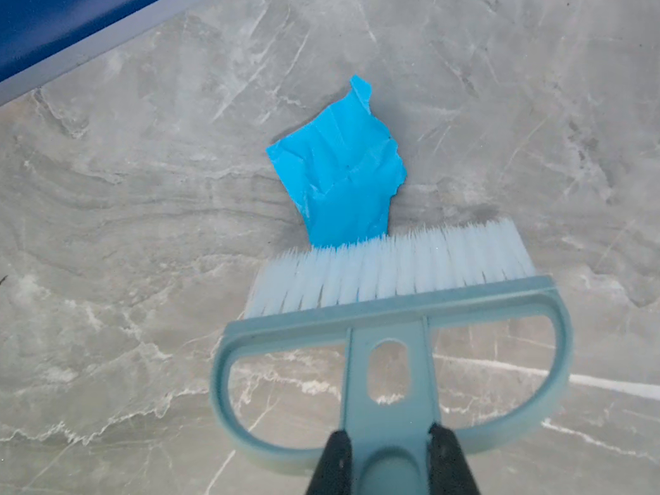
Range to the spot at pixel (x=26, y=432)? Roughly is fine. Seen from the camera, the spot at pixel (x=26, y=432) lies at a depth of 0.22 meters.
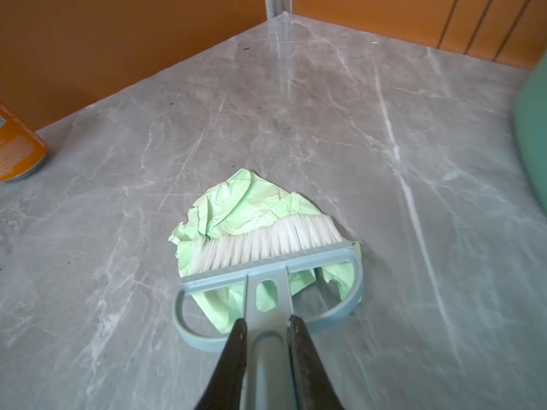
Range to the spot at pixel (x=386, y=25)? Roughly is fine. Seen from the camera, the spot at pixel (x=386, y=25) lies at a depth of 0.39 meters.
